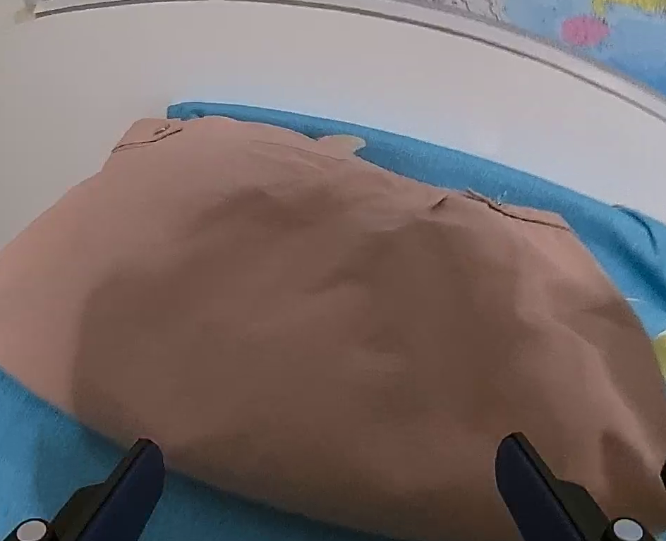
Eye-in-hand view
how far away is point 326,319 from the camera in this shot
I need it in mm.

155

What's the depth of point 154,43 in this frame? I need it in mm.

329

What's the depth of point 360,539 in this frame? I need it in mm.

130

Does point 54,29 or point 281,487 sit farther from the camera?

point 54,29

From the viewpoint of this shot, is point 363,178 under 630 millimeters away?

Yes

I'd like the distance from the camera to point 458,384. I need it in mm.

136

